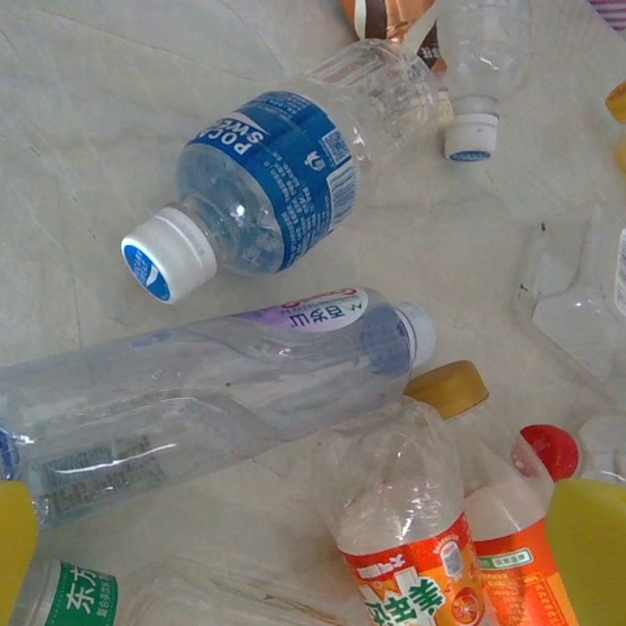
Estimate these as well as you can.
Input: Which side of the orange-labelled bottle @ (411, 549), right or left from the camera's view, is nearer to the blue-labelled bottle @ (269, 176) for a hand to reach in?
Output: left
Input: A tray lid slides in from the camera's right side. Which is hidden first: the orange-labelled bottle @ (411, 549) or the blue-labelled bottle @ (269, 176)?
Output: the orange-labelled bottle
